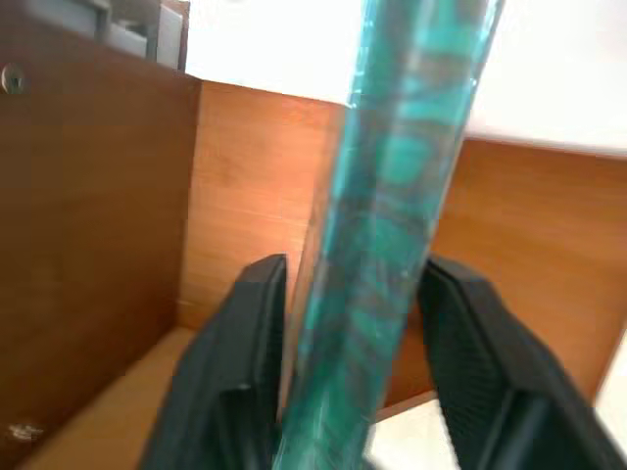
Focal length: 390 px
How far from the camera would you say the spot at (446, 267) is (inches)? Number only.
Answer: 3.4
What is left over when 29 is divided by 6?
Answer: The remainder is 5.
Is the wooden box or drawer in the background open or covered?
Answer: Open
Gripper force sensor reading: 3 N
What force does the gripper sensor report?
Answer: 3 N
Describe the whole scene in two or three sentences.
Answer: A shiny, see-through item with teal-green coloring runs up the middle of the view, between two dark gripper fingers. Behind it is a brown wooden box or drawer with a pale surface beyond it. The image is somewhat blurry.
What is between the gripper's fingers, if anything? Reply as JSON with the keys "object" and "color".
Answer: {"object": "long shiny item, see-through in places", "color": "teal green"}
